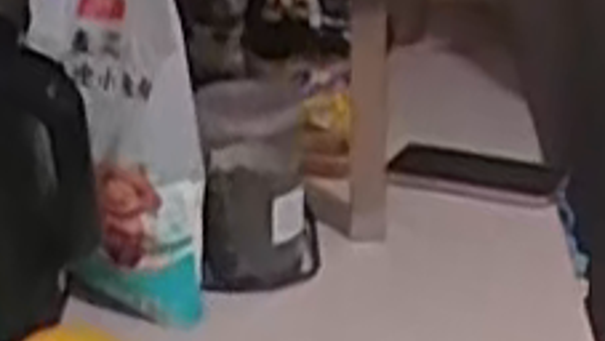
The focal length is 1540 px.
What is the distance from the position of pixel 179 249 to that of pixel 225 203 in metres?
0.057

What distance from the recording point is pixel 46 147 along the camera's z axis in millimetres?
1035

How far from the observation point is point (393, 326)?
1.160 metres

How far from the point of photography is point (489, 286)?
1183 millimetres

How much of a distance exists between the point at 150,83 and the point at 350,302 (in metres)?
0.234

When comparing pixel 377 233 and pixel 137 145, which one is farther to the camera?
pixel 377 233

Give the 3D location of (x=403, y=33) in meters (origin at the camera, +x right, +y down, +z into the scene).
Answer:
(0.110, -0.148, 1.673)

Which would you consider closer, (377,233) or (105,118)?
(105,118)

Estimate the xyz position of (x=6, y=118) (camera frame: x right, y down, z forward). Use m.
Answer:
(-0.194, -0.034, 1.030)

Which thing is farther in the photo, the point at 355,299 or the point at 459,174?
the point at 459,174

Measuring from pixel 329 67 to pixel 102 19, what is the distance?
0.267 metres

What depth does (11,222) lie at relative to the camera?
1083mm

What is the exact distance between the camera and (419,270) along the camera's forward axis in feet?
3.902

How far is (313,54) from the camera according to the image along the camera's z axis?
1.293 metres

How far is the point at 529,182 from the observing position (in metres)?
1.291

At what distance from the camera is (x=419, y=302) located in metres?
1.172

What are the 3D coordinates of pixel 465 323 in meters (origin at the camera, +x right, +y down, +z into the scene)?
(0.125, 0.118, 1.176)

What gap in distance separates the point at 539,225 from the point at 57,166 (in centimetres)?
41.2

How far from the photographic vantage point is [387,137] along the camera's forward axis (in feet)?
4.145

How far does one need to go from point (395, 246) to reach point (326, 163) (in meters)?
0.085

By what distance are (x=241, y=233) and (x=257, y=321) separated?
0.221ft
